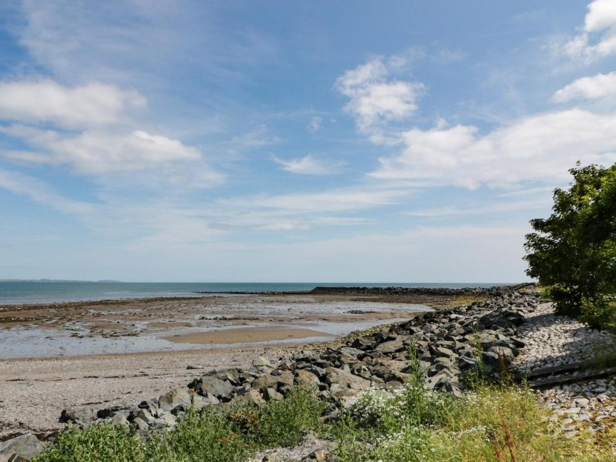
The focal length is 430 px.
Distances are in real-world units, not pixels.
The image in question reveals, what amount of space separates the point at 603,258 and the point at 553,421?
7.48 metres

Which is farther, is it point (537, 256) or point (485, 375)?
point (537, 256)

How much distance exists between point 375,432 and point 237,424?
2.94 m

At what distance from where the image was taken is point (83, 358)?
22.2 meters

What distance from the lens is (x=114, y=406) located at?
1239 centimetres

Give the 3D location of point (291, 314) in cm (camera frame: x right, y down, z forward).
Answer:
(-210, 991, 5041)

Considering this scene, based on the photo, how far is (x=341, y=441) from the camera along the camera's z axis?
6659 mm

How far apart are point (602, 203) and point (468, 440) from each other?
31.4 feet

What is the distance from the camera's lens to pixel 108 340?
28600 mm

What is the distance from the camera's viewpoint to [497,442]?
492 centimetres

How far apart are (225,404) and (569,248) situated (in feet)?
51.0

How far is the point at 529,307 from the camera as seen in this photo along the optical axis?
2664 centimetres

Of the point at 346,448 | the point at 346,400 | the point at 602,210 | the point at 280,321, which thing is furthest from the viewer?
the point at 280,321

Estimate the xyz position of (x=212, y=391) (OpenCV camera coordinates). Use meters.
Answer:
(-3.05, 5.08, 13.12)

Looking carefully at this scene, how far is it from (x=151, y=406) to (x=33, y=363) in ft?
45.2

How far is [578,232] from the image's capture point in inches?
547

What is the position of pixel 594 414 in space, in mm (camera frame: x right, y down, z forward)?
(4553, 2990, 7368)

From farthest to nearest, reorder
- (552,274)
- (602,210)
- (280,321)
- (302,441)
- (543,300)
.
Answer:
(280,321)
(543,300)
(552,274)
(602,210)
(302,441)

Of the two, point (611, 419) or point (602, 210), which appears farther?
point (602, 210)

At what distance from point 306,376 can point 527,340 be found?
8.14 metres

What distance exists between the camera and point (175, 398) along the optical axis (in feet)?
39.0

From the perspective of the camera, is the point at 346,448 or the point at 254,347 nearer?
the point at 346,448

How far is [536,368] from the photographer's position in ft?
39.0
